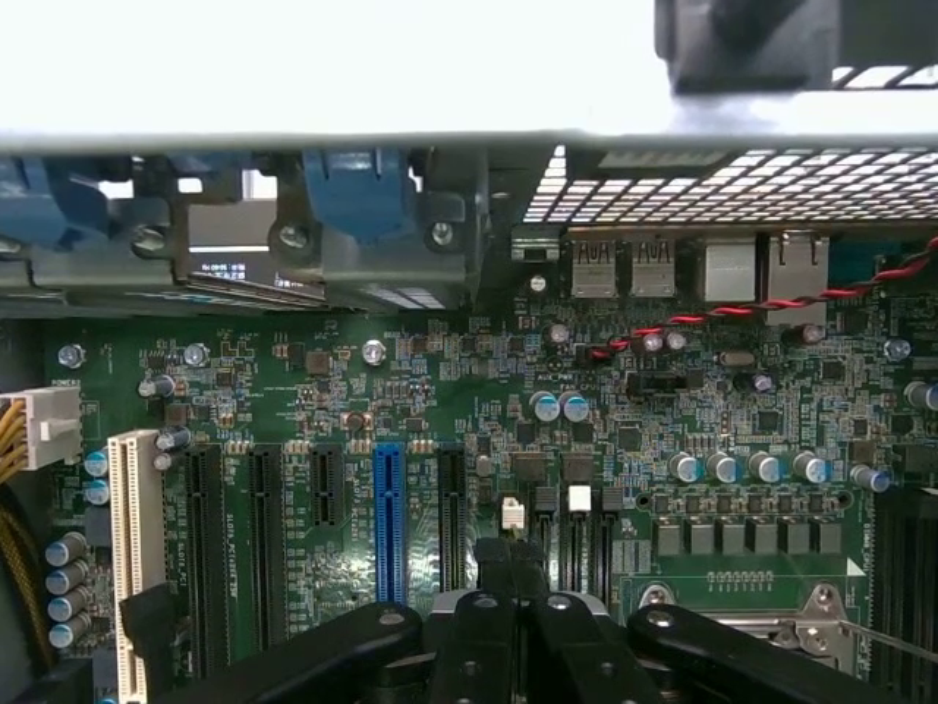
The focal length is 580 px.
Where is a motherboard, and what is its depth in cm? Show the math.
Position in the image: (337, 455)
Edge pixels: (54, 509), (889, 465)
Span in pixels = √((889 − 54)² + (509 − 465)²) = 836 px
Physical span ≈ 28.0 cm
Depth = focal length × physical span / span in pixels = 580 × 28.0 / 836 = 19.4 cm
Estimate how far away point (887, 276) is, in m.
0.176
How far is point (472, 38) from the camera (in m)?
0.038
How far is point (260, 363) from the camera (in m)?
0.190
